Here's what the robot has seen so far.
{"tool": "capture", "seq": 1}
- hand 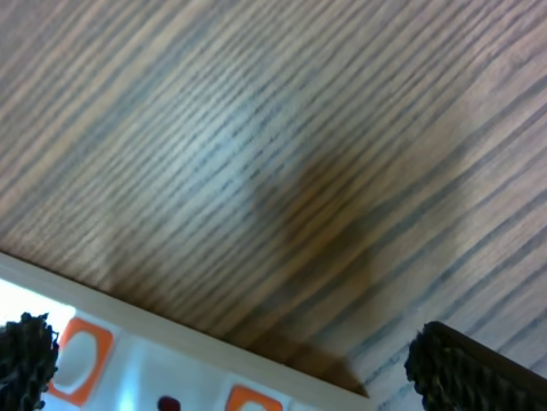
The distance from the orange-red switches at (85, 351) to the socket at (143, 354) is 1.8 cm.
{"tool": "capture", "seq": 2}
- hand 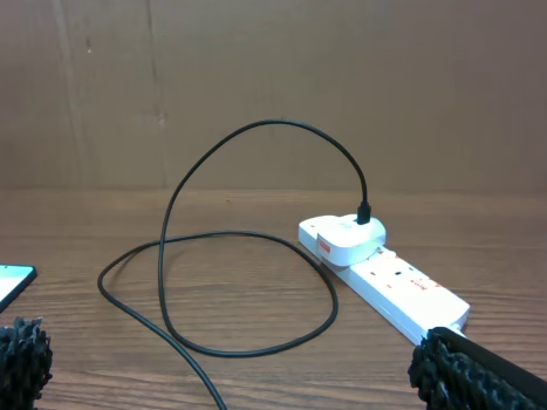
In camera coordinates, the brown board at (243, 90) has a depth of 57.4 cm.
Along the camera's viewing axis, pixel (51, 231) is 50.0 cm out.
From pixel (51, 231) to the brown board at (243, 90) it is 34.5 cm.
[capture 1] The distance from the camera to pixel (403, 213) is 12.2 cm.
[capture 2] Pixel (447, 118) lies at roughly 59.1 cm from the camera.
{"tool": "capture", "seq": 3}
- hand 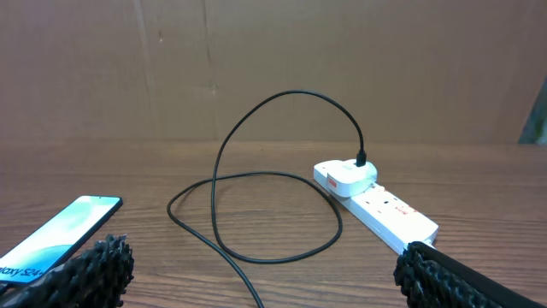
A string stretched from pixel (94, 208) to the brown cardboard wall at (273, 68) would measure 40.8 cm.
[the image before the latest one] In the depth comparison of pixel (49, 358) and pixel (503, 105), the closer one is pixel (49, 358).
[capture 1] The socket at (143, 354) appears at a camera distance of 10.6 cm.
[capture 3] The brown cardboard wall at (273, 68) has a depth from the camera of 57.6 cm.
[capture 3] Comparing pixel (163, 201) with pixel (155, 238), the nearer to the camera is pixel (155, 238).
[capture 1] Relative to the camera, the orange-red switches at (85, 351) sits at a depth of 10.5 cm.
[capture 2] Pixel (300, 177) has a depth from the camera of 63.2 cm.
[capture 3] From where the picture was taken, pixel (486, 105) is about 56.7 cm away.
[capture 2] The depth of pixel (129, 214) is 55.2 cm.
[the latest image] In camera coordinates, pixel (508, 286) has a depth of 28.6 cm.
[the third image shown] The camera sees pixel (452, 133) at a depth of 59.9 cm.
